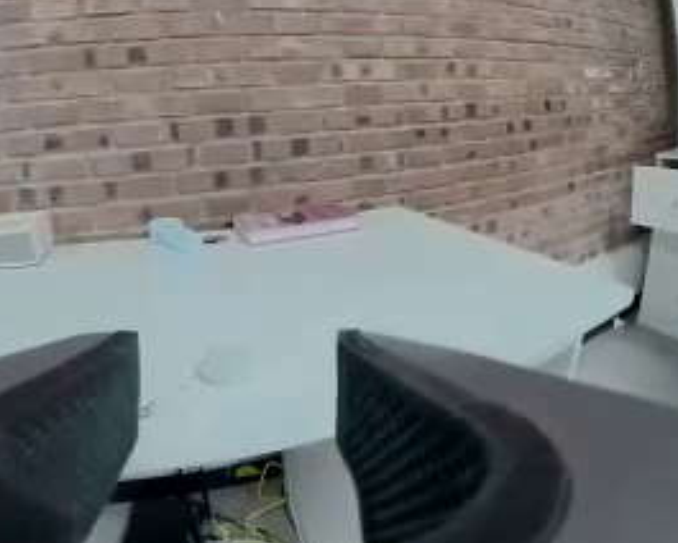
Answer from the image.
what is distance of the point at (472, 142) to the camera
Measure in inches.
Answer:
approximately 43.3 inches
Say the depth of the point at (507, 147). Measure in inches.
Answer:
approximately 46.3 inches
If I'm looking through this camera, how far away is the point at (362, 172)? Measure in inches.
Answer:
approximately 38.0 inches
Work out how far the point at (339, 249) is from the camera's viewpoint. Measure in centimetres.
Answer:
approximately 71.8 centimetres
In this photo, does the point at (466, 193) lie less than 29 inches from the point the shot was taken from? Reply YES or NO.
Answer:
NO
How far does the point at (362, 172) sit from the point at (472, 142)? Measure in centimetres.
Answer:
approximately 37.8 centimetres
